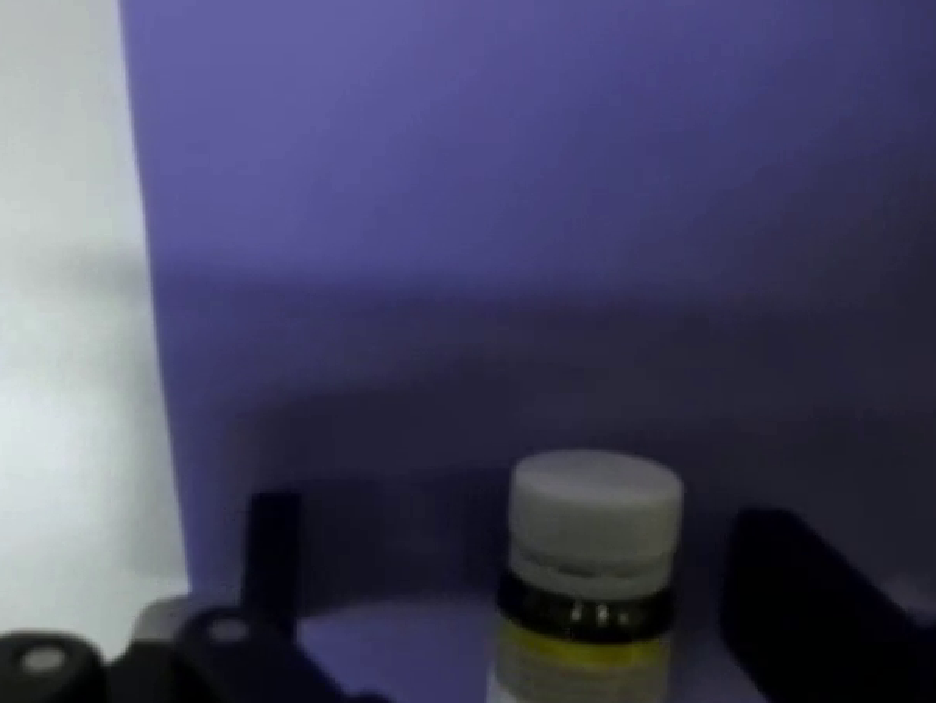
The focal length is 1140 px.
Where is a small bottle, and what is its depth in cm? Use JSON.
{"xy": [597, 502], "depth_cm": 14.3}
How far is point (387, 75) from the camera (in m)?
0.15
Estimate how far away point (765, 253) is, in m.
0.15
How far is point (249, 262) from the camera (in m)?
0.16
